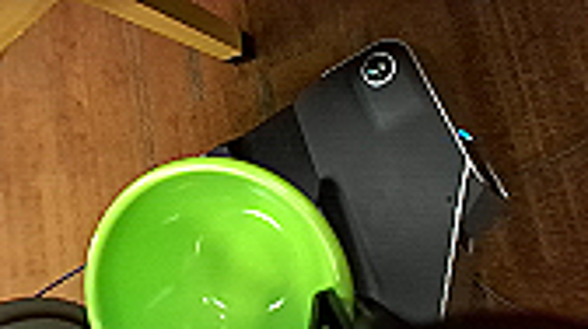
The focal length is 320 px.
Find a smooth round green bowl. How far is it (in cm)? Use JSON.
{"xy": [215, 253], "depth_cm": 16.7}
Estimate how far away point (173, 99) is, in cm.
117.5
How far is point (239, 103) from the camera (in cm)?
101.3
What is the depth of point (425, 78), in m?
0.48
